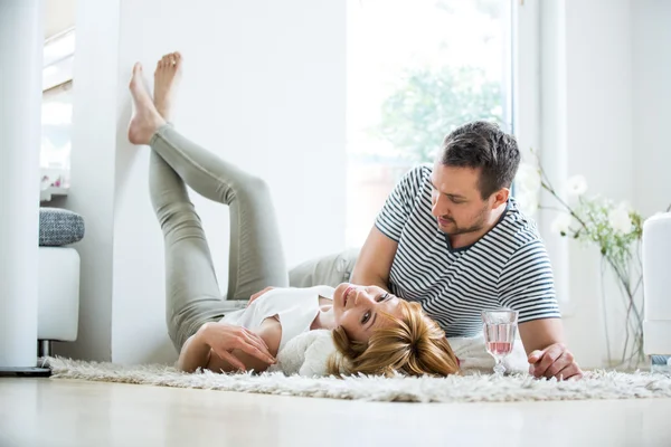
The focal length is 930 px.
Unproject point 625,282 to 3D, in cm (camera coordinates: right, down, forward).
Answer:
(122, 25, 391)

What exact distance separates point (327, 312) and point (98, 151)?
1.10m

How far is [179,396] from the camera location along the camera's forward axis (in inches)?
66.9

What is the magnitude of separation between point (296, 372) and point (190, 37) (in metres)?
1.38

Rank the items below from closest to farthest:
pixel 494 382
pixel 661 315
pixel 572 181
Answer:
pixel 494 382, pixel 661 315, pixel 572 181

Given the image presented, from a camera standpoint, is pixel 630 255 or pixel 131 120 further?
pixel 630 255

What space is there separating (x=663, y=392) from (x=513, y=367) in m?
0.44

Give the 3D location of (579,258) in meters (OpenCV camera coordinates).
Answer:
(1.04, 0.15, 3.96)

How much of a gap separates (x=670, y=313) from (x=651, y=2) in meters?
1.88

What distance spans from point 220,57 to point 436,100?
1.28 m

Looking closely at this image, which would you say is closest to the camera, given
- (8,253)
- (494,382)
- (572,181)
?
(494,382)

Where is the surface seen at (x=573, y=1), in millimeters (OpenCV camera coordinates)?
(1038, -970, 4062)

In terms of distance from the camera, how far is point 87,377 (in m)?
2.21

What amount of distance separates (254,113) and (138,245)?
63 centimetres

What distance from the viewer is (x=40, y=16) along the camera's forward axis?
2.28m

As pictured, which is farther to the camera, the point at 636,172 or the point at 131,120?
the point at 636,172

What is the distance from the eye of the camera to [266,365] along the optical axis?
219 centimetres

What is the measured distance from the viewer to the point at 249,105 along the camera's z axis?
10.5 feet

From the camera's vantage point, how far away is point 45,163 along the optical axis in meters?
3.25

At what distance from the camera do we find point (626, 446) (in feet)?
3.51

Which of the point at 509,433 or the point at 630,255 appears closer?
the point at 509,433

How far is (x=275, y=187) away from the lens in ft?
10.7

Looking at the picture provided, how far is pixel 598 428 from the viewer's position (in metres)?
1.25
